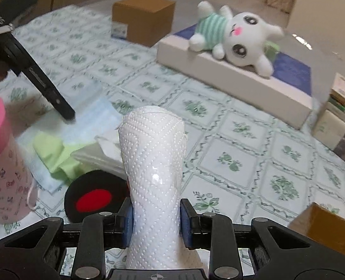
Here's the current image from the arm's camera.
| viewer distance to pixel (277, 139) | 41.5 cm |
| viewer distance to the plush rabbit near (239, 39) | 42.7 cm |
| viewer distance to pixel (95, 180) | 25.2 cm |
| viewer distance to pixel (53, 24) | 62.0 cm |
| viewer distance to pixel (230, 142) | 38.9 cm |
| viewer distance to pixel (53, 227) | 7.6 cm |
